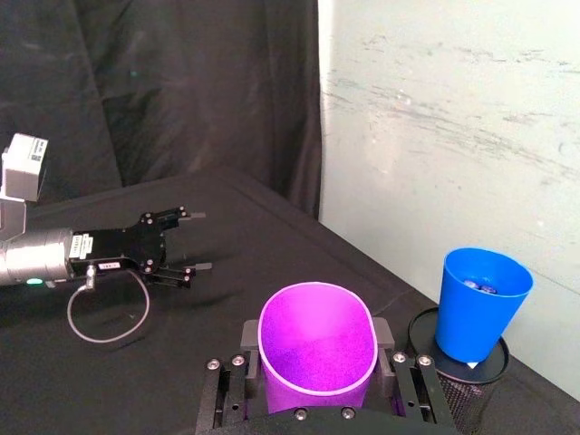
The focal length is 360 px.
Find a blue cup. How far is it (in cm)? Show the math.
Pixel: (494, 281)
Endpoints: (440, 347), (501, 253)
Span in the image = sqrt((501 - 440)**2 + (347 - 253)**2) = 112 px
True span ~ 9.4 cm
Depth = focal length * true span / span in the image = 360 * 9.4 / 112 = 30.2 cm
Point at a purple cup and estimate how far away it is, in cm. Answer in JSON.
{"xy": [317, 339], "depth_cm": 17.2}
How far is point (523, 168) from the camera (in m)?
0.59
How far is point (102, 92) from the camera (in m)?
0.71
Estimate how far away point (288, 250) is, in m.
0.60
